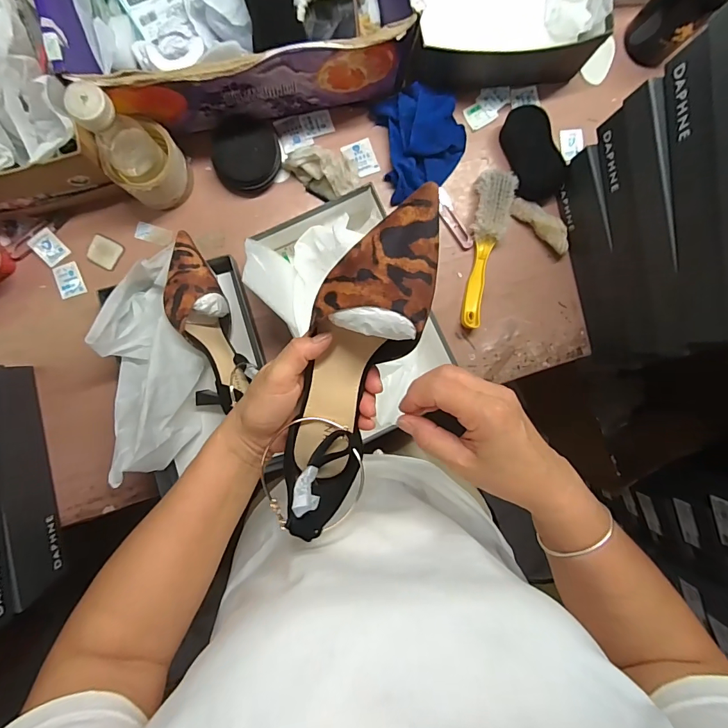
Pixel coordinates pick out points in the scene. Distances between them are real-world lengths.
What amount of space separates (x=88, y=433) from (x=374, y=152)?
0.589m

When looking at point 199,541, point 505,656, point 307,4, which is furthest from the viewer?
point 307,4

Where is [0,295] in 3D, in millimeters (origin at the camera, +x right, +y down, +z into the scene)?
(-516, -98, 586)

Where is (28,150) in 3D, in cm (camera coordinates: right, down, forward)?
(-38.7, -24.6, 47.7)

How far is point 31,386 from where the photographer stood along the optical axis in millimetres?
570

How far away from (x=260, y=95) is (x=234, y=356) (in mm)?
336

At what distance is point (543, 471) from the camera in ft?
0.952

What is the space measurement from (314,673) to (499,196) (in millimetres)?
591

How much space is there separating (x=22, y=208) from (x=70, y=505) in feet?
1.334

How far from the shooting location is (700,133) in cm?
39.9

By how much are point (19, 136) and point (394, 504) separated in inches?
23.03

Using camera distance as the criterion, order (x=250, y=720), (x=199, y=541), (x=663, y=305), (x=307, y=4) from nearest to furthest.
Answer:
1. (x=250, y=720)
2. (x=199, y=541)
3. (x=663, y=305)
4. (x=307, y=4)

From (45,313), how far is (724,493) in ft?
3.831

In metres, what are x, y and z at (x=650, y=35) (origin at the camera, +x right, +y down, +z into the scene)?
(0.413, -0.473, 0.595)

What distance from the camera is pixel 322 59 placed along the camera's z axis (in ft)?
1.601

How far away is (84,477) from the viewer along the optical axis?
0.586 metres

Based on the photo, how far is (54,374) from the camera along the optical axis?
0.588 metres

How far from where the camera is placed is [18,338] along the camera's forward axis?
583 millimetres

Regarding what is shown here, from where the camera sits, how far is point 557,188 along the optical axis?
606 mm

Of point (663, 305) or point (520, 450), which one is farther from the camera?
point (663, 305)

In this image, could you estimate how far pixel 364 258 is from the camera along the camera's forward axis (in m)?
0.278

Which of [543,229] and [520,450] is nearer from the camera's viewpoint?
[520,450]

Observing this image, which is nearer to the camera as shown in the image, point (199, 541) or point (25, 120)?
point (199, 541)
